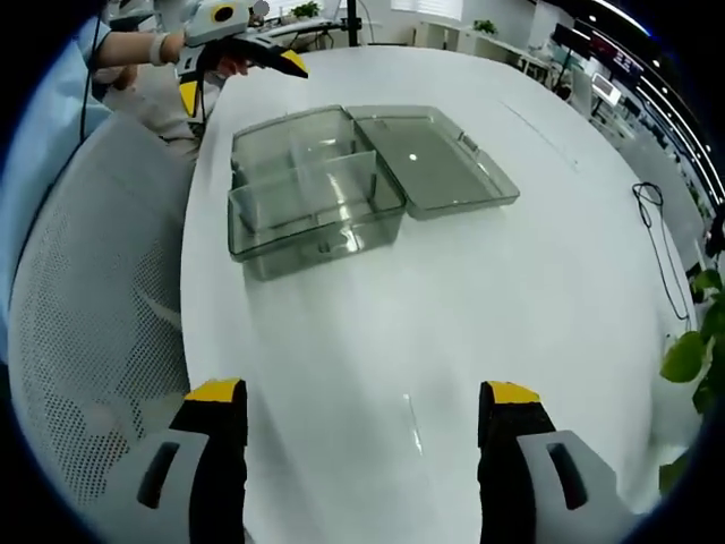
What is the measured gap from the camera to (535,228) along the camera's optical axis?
197 millimetres

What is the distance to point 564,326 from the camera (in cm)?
15.4

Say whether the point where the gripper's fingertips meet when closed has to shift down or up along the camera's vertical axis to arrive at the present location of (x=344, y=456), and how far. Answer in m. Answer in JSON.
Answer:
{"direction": "down", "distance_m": 0.052}

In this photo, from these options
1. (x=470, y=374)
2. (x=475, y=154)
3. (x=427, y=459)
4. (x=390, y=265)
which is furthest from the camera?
(x=475, y=154)

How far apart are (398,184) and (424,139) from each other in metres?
0.10

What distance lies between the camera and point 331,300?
16.6 cm

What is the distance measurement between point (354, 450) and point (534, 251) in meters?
0.22

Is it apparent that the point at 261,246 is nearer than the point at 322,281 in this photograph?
Yes

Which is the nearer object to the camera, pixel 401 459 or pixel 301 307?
pixel 401 459

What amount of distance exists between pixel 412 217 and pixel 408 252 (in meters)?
0.03

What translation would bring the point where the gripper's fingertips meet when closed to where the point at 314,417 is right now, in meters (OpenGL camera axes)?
(-0.035, -0.028, -0.007)

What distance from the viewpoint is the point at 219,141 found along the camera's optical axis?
0.26m

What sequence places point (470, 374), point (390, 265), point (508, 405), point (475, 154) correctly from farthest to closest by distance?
point (475, 154) → point (390, 265) → point (470, 374) → point (508, 405)

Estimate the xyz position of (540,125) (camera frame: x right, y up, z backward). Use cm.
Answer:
(36.7, 31.4, -31.6)

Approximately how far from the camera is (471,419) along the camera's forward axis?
0.425ft

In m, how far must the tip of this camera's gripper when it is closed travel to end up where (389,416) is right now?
0.03

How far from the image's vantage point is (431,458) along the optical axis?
120 millimetres

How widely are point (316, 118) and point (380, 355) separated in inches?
9.04

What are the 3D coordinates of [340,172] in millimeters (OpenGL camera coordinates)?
(-17, 77, -166)

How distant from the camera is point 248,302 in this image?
164mm

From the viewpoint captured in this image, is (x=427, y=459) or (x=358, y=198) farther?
(x=358, y=198)

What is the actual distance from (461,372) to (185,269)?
0.24m

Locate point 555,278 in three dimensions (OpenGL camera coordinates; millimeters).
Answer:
(182, -1, -173)

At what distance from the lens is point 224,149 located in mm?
250

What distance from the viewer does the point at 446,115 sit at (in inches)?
11.16

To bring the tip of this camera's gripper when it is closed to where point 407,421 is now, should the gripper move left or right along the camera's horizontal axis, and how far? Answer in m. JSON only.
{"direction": "right", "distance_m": 0.024}

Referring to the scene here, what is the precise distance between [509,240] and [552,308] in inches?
2.93
